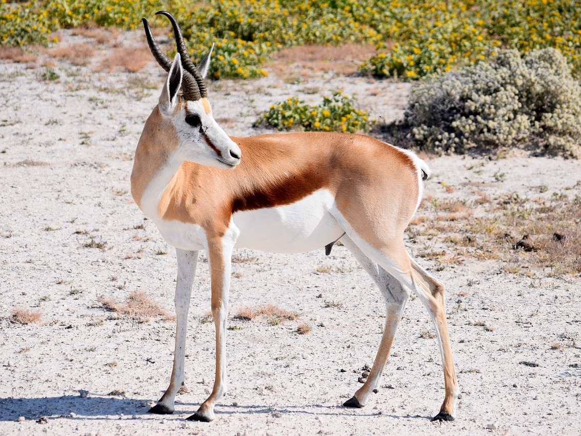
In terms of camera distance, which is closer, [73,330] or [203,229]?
[203,229]

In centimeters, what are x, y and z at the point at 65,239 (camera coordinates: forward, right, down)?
(1649, -275, 26)

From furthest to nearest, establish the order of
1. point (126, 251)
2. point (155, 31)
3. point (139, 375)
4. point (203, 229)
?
point (155, 31) → point (126, 251) → point (139, 375) → point (203, 229)

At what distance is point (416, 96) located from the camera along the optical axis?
24771mm

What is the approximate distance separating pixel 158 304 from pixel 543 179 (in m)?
9.47

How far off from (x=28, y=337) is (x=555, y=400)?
15.5ft

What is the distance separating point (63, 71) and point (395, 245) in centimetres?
2078

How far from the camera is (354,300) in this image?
564 inches

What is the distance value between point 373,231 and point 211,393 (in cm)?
167

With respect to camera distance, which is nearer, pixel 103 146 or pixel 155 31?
pixel 103 146

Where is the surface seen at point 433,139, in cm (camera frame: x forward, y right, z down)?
(2398, 253, -139)

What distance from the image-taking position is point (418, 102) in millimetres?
24568

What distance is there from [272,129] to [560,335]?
1234cm

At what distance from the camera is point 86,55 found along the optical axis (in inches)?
1235

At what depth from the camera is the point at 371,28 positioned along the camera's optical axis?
37193 millimetres

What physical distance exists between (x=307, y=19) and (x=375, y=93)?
30.0 ft

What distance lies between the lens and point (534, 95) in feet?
79.2

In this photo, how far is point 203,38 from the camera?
106 ft

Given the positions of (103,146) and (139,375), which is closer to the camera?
(139,375)

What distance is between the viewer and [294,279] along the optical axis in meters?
15.3

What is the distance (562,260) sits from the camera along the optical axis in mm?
15969

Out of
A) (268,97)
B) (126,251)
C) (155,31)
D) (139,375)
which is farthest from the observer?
(155,31)

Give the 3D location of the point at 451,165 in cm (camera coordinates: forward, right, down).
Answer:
(2235, 267, -86)
